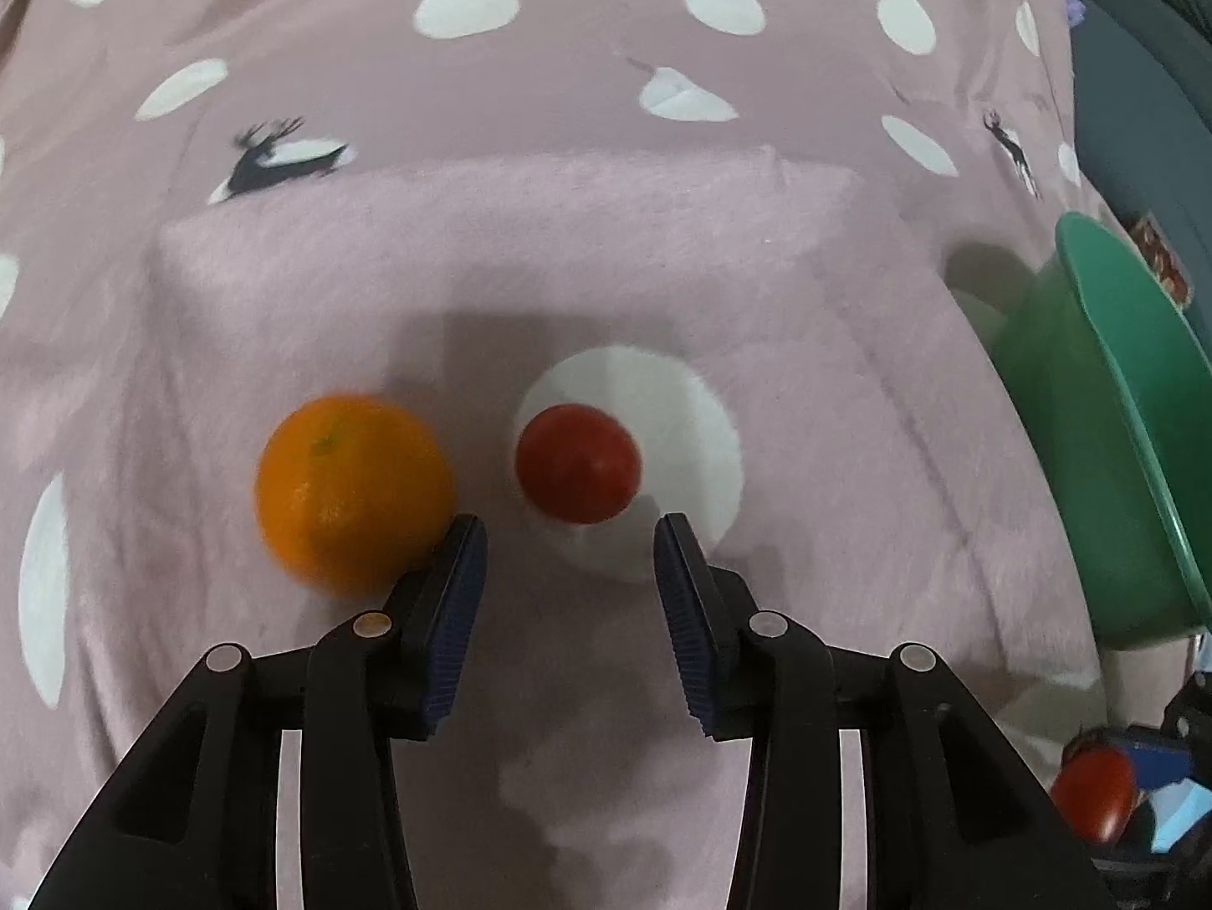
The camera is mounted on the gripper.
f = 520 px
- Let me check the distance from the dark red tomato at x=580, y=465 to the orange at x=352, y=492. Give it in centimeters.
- 5.2 cm.
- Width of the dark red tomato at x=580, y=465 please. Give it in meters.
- 0.032 m.
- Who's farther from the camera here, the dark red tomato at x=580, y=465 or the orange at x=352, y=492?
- The dark red tomato.
